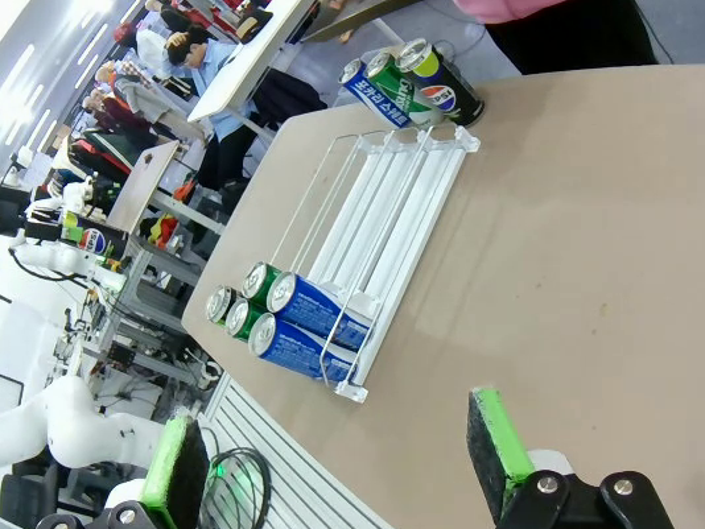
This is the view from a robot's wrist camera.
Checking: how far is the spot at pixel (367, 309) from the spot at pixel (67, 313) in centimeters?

~284.0 cm.

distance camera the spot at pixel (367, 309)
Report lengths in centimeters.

~61.6 cm.

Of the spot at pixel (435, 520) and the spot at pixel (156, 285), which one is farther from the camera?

The spot at pixel (156, 285).

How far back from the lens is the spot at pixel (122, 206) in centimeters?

~268.7 cm.

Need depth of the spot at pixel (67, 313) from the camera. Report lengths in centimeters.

~273.7 cm.

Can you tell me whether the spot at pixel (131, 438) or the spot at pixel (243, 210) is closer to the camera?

The spot at pixel (131, 438).

